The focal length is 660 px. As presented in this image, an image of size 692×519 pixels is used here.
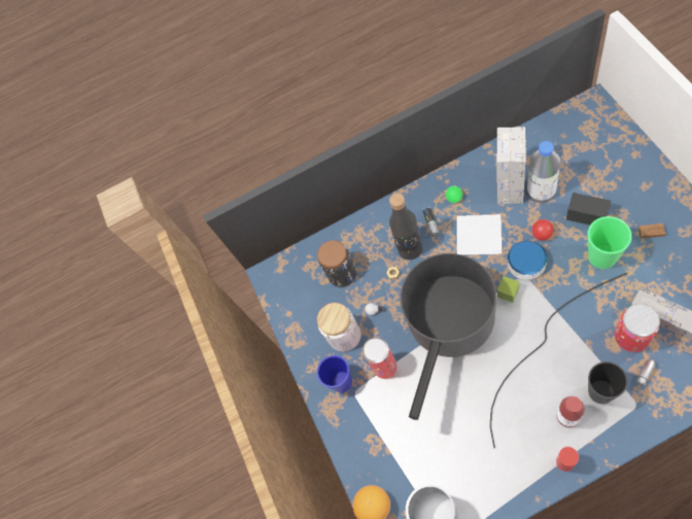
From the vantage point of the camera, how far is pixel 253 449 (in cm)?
117.3

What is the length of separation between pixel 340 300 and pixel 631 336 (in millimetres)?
635

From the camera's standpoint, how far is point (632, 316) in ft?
4.229

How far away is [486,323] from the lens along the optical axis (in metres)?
1.335

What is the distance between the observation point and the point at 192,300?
1.316m

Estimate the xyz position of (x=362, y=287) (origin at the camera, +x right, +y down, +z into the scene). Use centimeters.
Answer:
(4.0, 6.6, 155.3)

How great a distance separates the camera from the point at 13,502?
2397 mm

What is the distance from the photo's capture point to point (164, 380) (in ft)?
8.128

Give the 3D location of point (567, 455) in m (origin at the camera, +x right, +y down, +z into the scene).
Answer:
(0.417, 0.369, 1.237)

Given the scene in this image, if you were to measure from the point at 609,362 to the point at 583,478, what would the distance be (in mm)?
231

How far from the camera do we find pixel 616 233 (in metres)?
1.416

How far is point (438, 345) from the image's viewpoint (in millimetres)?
1337

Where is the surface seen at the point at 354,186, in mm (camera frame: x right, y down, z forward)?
(22, -179, 1642)

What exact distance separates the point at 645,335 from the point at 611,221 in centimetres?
26.0

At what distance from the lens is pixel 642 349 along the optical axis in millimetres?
1346

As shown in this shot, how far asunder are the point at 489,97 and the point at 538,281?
0.462 metres

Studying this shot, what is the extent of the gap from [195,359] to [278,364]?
2.177ft

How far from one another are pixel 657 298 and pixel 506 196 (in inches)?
15.67
